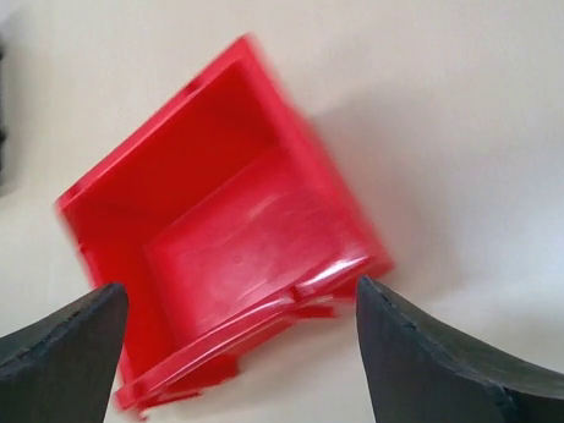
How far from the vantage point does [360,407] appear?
244 mm

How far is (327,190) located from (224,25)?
201 millimetres

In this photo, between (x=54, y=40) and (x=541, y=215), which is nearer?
(x=541, y=215)

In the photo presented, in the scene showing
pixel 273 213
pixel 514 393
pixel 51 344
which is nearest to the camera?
pixel 514 393

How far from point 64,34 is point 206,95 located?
272mm

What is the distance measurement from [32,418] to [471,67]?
0.803 ft

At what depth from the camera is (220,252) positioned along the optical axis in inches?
11.76

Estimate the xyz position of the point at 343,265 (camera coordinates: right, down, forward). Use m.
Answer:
(0.022, 0.020, 0.176)

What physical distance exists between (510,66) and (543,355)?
13.6 cm

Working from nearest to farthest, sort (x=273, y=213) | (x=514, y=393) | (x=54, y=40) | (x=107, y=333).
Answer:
1. (x=514, y=393)
2. (x=107, y=333)
3. (x=273, y=213)
4. (x=54, y=40)

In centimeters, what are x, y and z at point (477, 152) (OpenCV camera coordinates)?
(9.5, -2.9, 24.1)

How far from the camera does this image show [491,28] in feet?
0.820

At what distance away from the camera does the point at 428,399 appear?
86 mm

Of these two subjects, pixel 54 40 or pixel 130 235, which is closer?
pixel 130 235

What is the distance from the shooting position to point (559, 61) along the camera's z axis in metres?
0.232

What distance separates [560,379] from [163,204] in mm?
252

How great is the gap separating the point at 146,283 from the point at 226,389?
0.083m

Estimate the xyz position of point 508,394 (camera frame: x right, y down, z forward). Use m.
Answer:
(0.029, 0.024, 0.062)

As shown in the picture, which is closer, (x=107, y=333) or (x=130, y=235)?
(x=107, y=333)

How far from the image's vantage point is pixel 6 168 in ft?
1.403

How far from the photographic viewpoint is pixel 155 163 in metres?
0.256

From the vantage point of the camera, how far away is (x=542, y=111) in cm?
23.1

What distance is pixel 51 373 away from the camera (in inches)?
3.55
